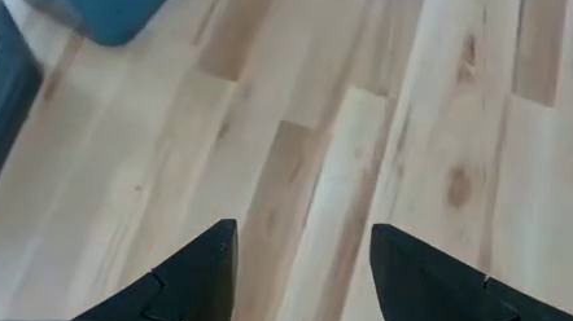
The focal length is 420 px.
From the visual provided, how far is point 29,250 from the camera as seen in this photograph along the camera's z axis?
294 millimetres

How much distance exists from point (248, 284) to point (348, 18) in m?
0.248

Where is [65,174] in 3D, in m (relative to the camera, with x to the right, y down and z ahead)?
(-0.169, 0.010, 0.314)

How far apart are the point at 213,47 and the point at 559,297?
13.42 inches

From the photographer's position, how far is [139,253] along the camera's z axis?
30.1 centimetres

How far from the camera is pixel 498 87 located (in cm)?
37.7

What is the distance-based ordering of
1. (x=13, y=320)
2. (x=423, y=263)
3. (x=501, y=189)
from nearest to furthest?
(x=423, y=263)
(x=13, y=320)
(x=501, y=189)

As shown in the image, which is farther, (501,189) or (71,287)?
(501,189)

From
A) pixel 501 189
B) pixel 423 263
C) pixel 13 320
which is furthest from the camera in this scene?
pixel 501 189

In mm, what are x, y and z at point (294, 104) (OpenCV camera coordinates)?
(7, -47, 352)

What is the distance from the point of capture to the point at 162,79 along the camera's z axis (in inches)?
13.67

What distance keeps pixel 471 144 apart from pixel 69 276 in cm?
33.0

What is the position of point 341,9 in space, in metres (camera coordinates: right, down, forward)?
(0.050, -0.137, 0.387)

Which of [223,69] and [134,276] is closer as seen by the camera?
[134,276]

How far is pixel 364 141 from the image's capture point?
347mm

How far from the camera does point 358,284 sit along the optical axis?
1.016 ft

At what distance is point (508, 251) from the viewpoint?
0.329 metres

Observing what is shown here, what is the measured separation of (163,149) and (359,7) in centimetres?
21.9

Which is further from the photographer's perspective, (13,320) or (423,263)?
(13,320)

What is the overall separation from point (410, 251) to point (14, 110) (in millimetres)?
323

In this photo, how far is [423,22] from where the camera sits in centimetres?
39.1

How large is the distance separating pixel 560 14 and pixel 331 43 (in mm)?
229

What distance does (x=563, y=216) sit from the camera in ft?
1.124
